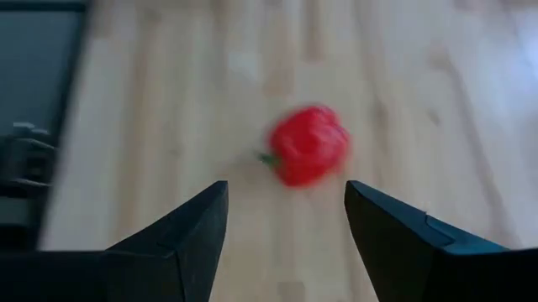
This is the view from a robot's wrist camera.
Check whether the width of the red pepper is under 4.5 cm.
no

